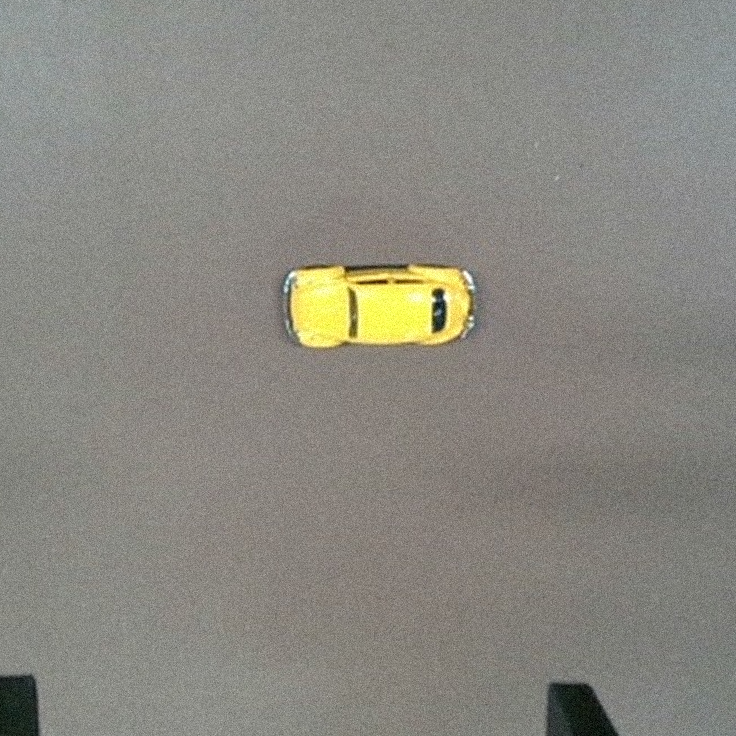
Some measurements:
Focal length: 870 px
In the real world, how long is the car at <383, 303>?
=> 0.111 m.
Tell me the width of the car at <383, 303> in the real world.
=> 0.045 m.
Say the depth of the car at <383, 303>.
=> 0.488 m.
